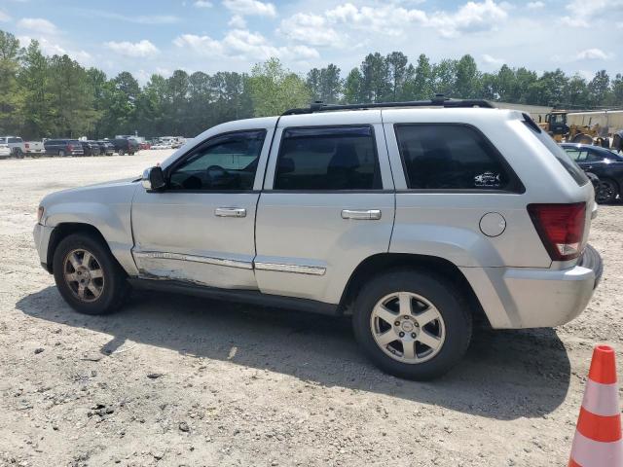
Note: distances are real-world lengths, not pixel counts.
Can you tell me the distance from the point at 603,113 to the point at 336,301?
70.4 meters

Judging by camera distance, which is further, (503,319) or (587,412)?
(503,319)

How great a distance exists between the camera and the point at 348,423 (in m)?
2.95

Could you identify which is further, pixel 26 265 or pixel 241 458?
pixel 26 265

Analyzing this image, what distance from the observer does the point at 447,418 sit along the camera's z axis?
2.99 m

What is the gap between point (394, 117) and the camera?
351cm

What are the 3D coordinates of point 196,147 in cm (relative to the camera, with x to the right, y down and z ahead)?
(-102, -76, 420)

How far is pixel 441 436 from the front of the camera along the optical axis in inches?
111

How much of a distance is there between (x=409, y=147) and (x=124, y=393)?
2659 millimetres

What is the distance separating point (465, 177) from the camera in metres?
3.22

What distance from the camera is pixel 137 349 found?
399cm

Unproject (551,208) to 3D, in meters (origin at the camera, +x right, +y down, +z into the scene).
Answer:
(1.49, -0.15, 2.95)

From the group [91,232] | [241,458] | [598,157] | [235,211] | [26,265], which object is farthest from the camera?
[598,157]

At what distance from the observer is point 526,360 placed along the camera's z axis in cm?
375

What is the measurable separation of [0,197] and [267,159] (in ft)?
41.8

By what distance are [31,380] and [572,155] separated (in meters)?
12.8

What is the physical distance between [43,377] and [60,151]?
44392mm

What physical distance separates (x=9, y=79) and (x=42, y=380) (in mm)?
58023

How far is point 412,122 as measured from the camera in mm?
3445

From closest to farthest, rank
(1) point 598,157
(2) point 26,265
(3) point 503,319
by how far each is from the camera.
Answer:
(3) point 503,319 → (2) point 26,265 → (1) point 598,157

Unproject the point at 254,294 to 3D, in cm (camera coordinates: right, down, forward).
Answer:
(-48, 51, 397)

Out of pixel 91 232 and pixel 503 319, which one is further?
pixel 91 232

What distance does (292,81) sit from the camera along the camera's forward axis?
68125 millimetres
